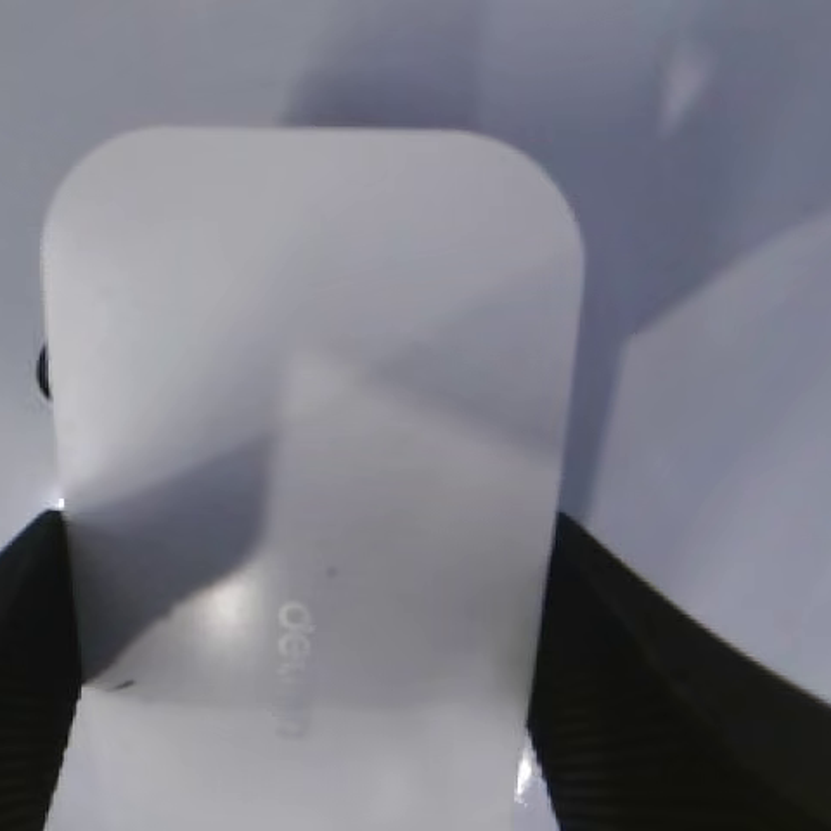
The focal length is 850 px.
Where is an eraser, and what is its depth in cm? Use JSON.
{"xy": [314, 345], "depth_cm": 9.7}
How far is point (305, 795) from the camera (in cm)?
11.8
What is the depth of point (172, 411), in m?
0.100
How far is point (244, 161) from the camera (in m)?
0.092
